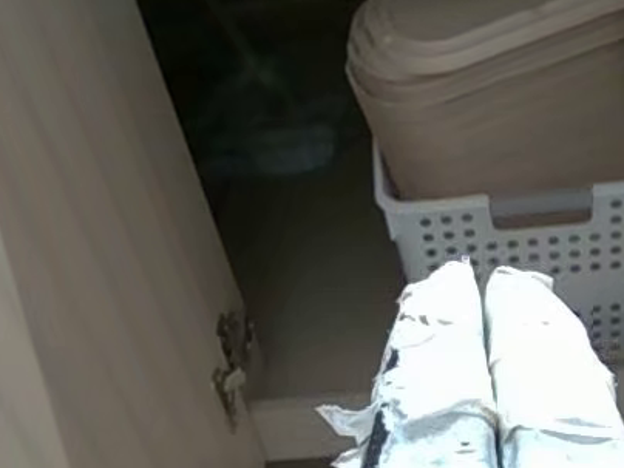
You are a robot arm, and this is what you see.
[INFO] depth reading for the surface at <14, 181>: 54.8 cm
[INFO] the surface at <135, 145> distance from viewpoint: 69.6 cm
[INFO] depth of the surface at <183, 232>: 78.2 cm
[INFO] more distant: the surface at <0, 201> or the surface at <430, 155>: The surface at <430, 155>
